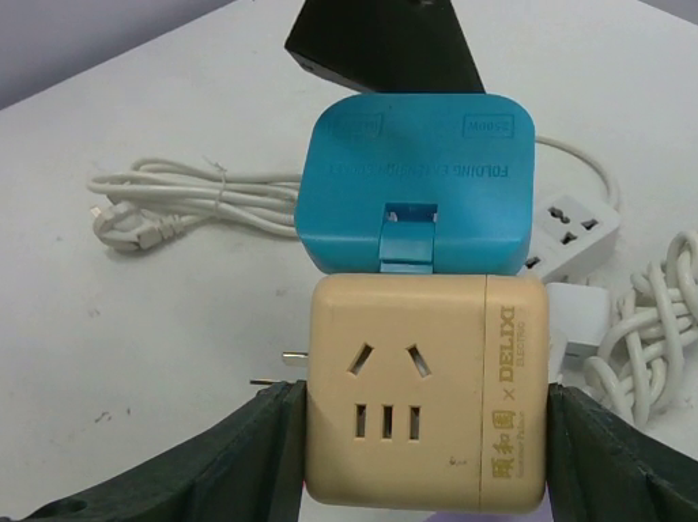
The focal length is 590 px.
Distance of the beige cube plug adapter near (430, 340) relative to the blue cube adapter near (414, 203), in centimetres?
4.2 centimetres
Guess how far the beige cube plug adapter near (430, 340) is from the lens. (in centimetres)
13.6 centimetres
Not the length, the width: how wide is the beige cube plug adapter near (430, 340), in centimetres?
5.5 centimetres
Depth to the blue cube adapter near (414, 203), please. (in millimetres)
157 millimetres
